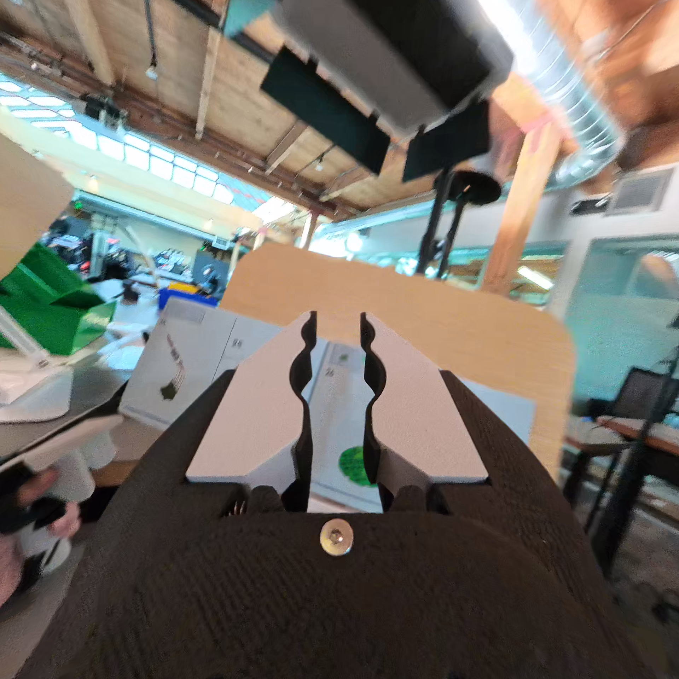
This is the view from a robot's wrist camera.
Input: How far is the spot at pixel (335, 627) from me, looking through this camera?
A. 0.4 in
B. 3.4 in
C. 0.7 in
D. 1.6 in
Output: D
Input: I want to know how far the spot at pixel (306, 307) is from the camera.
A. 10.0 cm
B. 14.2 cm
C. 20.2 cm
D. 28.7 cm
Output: D
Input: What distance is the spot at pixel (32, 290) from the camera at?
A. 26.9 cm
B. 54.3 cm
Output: B
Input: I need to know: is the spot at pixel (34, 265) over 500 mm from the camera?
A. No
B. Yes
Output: B
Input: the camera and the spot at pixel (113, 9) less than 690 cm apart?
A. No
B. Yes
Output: B
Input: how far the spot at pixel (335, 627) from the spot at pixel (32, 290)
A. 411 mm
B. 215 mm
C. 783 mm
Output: C
